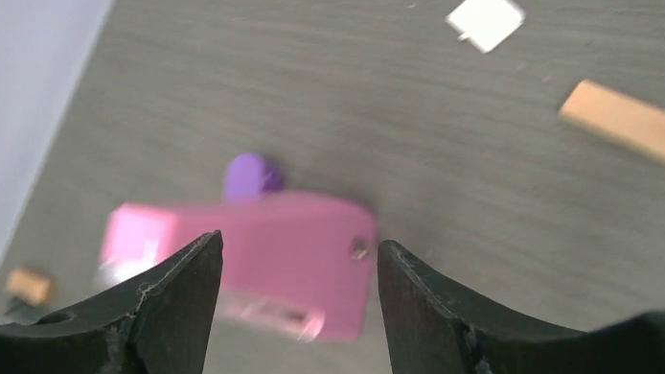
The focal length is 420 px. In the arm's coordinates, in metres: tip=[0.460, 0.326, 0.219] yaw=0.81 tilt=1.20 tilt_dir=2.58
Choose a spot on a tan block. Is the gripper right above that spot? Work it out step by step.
Tan block: pixel (634, 124)
Where the gripper would land: (416, 283)
Offset right in the image ≈ 0.148 m
Offset up in the image ≈ 0.094 m
Image right, in the arm's axes = (cos(yaw), sin(yaw)) = (cos(0.81), sin(0.81)) = (0.689, 0.724)
Image up, in the arm's axes = (-sin(yaw), cos(yaw)) = (-0.724, 0.689)
Move = offset right × image right + offset up × image up = 0.148 × (0.689, 0.724) + 0.094 × (-0.724, 0.689) = (0.034, 0.172) m
Goal = tip + move = (0.460, 0.326) + (0.034, 0.172) = (0.494, 0.498) m
Distance to move = √(0.034² + 0.172²) = 0.175 m
Lined up (within 0.02 m)? 0.175 ≥ 0.02, so no
